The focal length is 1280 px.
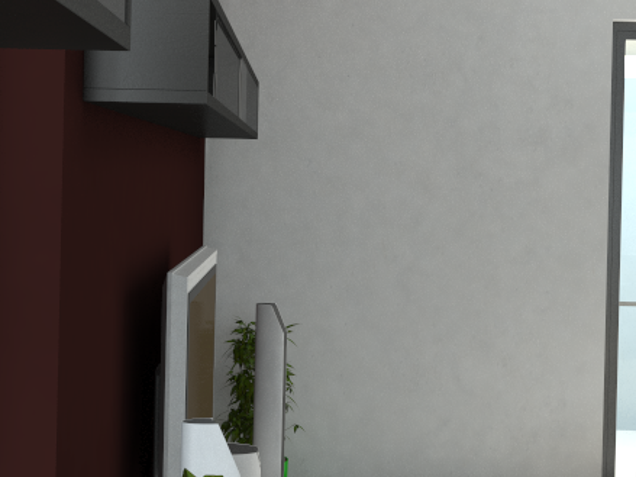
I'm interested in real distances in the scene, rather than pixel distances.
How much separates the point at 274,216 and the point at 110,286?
348 centimetres

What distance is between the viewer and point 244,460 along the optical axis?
231 inches

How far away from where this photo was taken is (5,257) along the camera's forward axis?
2908 mm

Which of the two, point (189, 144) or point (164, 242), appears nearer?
point (164, 242)

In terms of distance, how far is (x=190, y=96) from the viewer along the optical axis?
3.14 meters

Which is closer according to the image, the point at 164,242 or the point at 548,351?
the point at 164,242

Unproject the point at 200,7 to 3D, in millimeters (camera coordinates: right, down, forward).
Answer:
(-288, -566, 3129)

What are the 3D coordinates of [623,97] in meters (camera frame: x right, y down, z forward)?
(1.72, -0.79, 7.25)

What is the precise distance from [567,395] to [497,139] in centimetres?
147

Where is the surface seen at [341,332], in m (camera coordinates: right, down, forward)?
(0.13, 0.52, 7.20)

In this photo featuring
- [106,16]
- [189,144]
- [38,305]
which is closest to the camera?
[106,16]

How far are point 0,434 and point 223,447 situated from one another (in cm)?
63

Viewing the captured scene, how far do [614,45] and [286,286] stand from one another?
2.29 metres

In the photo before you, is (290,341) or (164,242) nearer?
(164,242)

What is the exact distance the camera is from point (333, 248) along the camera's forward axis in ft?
23.5

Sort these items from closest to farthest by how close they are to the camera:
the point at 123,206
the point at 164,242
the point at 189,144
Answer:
the point at 123,206
the point at 164,242
the point at 189,144

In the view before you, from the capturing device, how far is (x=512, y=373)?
7.22m

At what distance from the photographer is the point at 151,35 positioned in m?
3.13

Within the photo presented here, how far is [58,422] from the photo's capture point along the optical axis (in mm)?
2953

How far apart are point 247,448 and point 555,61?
9.18 ft

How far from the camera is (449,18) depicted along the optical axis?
280 inches

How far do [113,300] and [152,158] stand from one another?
100cm

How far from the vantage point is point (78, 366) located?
320 centimetres
